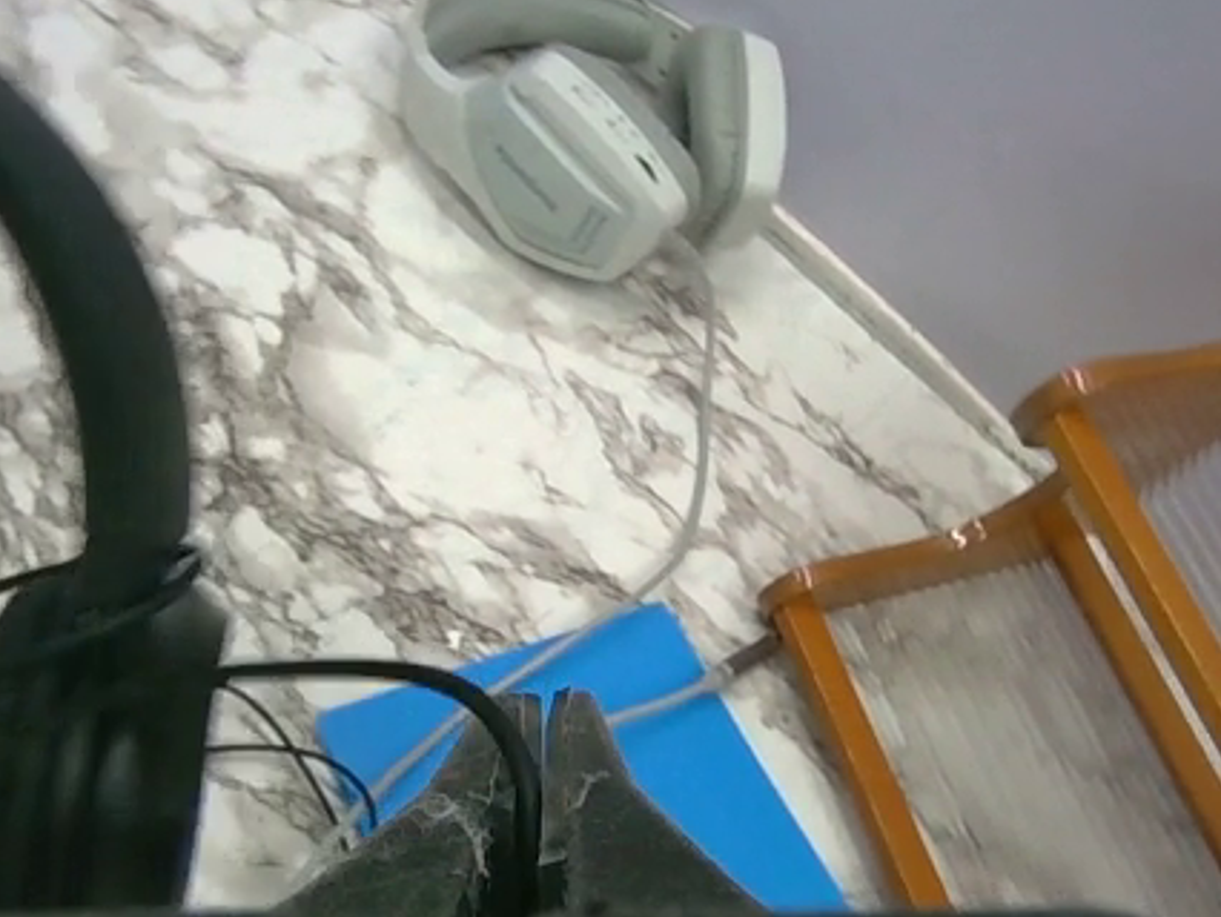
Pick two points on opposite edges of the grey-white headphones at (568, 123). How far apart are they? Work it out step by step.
Actual span ≈ 18.4 cm
Edge pixels: (405, 123), (783, 123)
Apparent span = 783 - 405 = 378 px
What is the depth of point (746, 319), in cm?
59.1
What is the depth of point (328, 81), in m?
0.576
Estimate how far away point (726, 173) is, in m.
0.526
